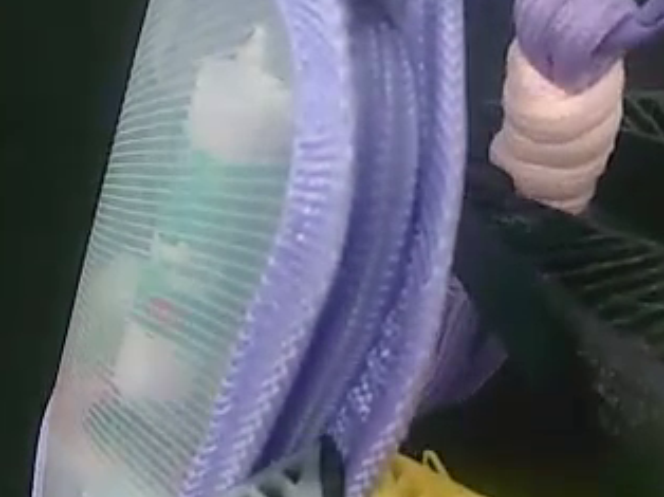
Any idea how far point (316, 479) is from point (650, 415) (centimeters)? Return JSON.
Answer: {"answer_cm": 4.3}
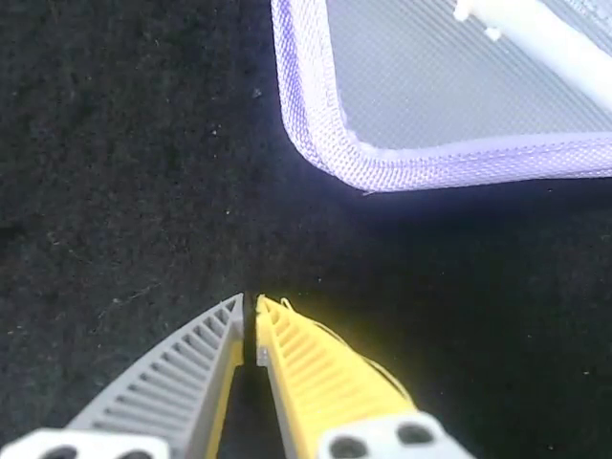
Any idea how far point (584, 331) is from point (454, 137) (centimeters)? Return JSON.
Answer: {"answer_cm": 7.7}
